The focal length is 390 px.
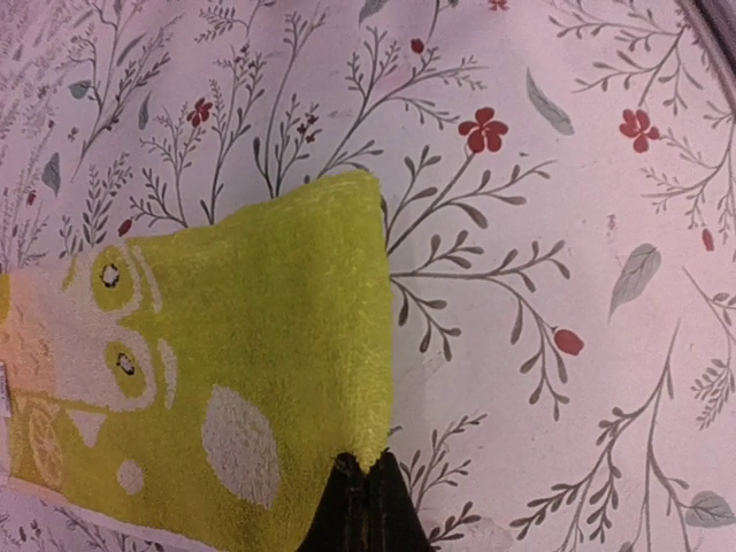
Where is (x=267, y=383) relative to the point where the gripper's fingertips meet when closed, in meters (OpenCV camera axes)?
(-0.029, -0.018, 0.018)

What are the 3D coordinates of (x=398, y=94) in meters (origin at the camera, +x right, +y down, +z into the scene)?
(0.013, -0.067, 0.139)

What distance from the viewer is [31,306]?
13.7 centimetres

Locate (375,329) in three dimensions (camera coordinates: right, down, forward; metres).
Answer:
(0.003, 0.015, 0.097)

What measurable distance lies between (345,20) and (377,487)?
176 mm

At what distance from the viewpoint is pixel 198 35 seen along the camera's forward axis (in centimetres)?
17.1

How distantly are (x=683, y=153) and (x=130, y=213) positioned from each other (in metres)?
0.235

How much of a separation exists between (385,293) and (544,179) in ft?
0.230

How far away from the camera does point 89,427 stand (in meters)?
0.128

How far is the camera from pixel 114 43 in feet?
0.623

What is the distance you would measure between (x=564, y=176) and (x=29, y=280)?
0.229 metres

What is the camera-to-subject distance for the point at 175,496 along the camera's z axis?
117 mm

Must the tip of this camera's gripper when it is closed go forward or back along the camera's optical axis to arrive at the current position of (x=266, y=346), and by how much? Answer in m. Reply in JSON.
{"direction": "forward", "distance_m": 0.018}

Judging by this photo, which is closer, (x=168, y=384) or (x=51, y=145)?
(x=168, y=384)

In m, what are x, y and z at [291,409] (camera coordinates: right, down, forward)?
(-0.021, 0.040, 0.106)

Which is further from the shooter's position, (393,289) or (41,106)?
(41,106)

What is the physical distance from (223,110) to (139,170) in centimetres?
5.0

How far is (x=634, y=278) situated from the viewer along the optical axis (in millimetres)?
110

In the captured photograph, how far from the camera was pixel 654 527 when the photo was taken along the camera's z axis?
92 mm

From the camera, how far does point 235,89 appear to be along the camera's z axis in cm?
15.6

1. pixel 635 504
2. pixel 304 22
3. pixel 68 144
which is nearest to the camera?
pixel 635 504

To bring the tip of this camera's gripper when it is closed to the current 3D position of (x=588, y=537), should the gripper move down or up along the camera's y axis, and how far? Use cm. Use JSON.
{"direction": "down", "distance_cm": 3.9}

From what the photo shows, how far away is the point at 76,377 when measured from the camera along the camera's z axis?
13.2 cm

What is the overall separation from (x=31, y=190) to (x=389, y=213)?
8.91 inches

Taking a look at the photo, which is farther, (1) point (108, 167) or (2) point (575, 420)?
(1) point (108, 167)

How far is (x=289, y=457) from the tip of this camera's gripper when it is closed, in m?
0.026

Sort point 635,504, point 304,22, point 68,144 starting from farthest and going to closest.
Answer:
point 68,144 > point 304,22 > point 635,504
